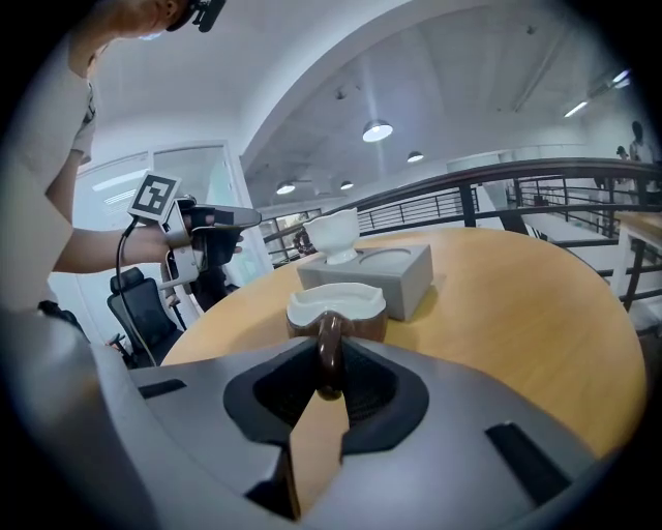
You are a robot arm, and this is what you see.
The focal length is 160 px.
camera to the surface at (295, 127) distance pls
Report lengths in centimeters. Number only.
288
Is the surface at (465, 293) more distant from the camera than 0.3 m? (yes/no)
no
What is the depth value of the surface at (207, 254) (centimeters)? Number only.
22
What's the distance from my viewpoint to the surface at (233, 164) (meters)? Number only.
1.57
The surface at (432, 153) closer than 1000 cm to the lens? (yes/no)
yes
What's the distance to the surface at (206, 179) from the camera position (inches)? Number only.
58
